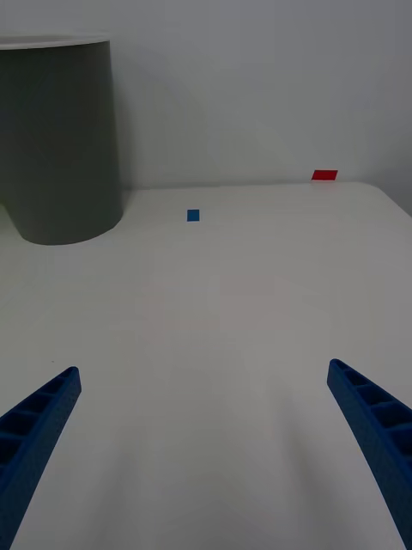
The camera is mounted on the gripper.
Prompt: Distance of the spot at x=108, y=229 from camera < 30 centimetres?
Response: No

Prompt: How far is the spot at x=263, y=334 from where the picture was taken (centimeters)? Just the number.
Response: 32.4

Prompt: So how far away from us is the spot at x=19, y=83 in this picture (centimeters)? Just the number.
Response: 35.2

Prompt: How much distance separates the camera from the spot at x=70, y=357 (centimeters)? Just the number.
Response: 32.5

Prompt: Am I right that the spot at x=336, y=21 is closer to the camera than the spot at x=379, y=168, or not?
Response: Yes

Prompt: What's the depth of the spot at x=257, y=193 in this frame (centimeters)? Just the number.
Response: 57.3

